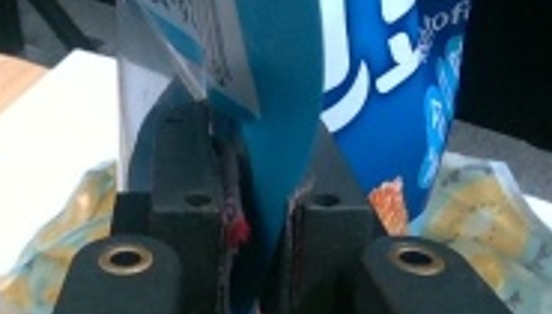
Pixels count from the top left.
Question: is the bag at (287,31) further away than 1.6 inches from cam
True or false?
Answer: true

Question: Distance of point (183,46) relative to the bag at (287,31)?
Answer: ~1.3 inches

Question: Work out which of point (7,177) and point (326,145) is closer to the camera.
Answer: point (326,145)

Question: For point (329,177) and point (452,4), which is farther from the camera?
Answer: point (452,4)

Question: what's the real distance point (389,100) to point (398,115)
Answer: ~0.2 inches

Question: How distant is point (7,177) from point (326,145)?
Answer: ~14.7 inches

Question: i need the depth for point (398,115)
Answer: ~5.0 inches

